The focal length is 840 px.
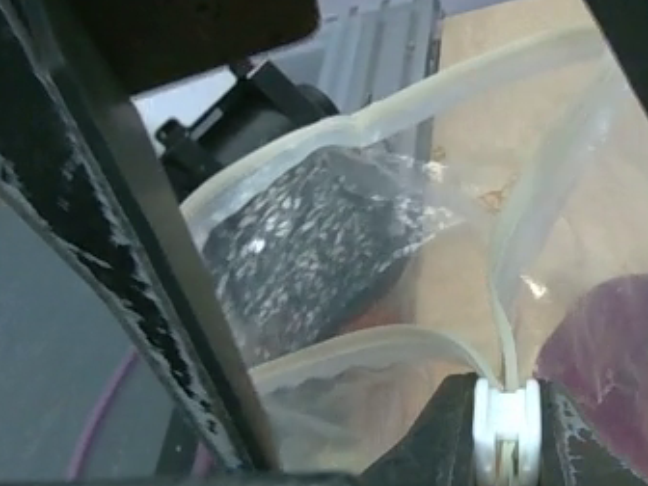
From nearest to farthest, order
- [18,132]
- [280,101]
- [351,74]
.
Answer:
1. [18,132]
2. [280,101]
3. [351,74]

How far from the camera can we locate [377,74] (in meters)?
0.651

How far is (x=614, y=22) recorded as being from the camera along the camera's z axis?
0.145 m

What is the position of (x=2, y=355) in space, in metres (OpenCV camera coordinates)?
(-0.202, 0.072, 0.612)

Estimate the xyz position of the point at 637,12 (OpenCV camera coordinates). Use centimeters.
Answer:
(5.4, -4.0, 13.5)

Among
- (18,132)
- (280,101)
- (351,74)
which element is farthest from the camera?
(351,74)

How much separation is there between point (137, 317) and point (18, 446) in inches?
18.67

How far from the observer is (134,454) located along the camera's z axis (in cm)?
50.3

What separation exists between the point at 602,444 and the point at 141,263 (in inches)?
2.38

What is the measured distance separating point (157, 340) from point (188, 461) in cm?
38.2

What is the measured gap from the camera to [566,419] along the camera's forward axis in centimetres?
10.9

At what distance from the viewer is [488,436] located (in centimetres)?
11.1

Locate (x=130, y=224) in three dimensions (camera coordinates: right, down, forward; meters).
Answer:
(-0.022, -0.002, 0.109)

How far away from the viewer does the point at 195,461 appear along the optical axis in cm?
47.6

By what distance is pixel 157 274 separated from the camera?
111mm

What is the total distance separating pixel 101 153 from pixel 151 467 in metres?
0.411

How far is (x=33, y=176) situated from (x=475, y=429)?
0.209 ft

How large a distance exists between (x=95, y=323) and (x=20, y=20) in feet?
1.673

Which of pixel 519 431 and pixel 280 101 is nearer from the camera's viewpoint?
pixel 519 431

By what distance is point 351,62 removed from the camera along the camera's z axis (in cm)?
67.1

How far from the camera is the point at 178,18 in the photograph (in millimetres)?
126

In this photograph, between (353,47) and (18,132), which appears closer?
(18,132)

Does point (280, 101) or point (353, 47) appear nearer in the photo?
point (280, 101)
